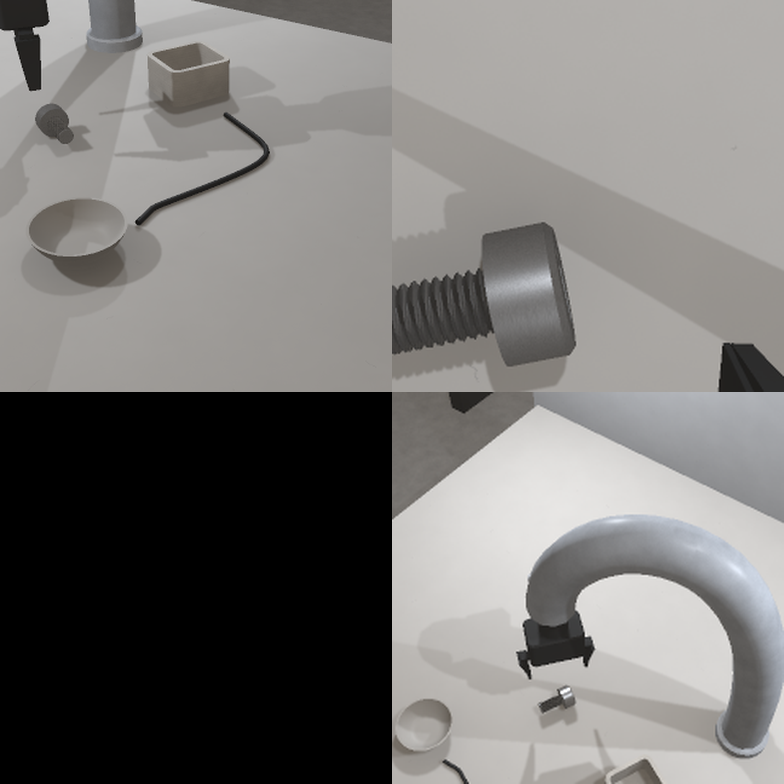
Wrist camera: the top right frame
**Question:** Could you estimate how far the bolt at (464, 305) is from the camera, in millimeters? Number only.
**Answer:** 211

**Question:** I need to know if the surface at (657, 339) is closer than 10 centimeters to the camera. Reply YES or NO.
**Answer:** NO.

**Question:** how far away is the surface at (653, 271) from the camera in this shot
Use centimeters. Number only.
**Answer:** 24.1

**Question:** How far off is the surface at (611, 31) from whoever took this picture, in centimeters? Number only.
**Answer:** 21.7

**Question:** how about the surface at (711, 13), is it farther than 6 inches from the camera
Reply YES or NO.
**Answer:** YES.

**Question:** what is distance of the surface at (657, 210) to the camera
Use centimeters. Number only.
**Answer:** 23.4

